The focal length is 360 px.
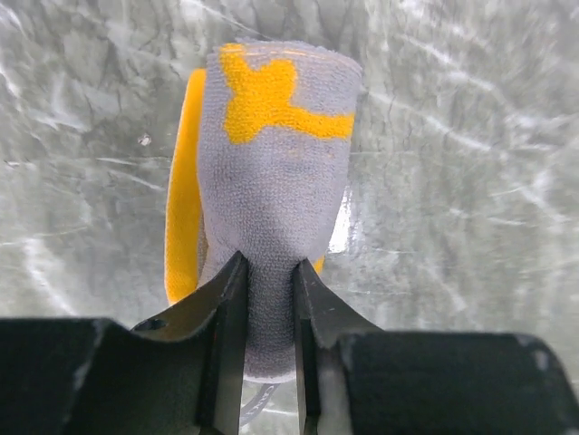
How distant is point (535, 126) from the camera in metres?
0.188

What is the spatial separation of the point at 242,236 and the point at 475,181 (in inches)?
5.24

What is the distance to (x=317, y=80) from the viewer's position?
117mm

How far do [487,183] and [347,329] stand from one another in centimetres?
15.4

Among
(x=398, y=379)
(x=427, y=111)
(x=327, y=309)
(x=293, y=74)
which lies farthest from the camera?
(x=427, y=111)

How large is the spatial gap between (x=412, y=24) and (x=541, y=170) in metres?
0.106

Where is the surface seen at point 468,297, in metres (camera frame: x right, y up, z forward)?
(0.102, -0.046, 0.200)

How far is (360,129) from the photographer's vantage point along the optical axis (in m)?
0.174

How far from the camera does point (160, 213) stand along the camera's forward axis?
16.7 centimetres

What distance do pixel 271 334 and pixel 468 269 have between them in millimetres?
127

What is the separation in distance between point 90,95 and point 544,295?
0.263m

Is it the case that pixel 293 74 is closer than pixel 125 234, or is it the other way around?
pixel 293 74

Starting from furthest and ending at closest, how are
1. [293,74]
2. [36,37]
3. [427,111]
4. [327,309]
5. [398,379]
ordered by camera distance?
1. [427,111]
2. [36,37]
3. [293,74]
4. [327,309]
5. [398,379]

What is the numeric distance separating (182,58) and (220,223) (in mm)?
81

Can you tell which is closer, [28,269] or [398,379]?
[398,379]

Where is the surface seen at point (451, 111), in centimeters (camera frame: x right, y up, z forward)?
(8.2, 5.4, 18.0)

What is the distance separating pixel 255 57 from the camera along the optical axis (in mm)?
112

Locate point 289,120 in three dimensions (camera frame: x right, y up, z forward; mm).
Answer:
(0, 32, 118)

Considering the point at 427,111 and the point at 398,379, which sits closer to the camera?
the point at 398,379

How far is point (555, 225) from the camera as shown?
200mm

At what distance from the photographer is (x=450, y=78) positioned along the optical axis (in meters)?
0.177

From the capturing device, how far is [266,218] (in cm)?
12.5

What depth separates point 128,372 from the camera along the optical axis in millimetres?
44
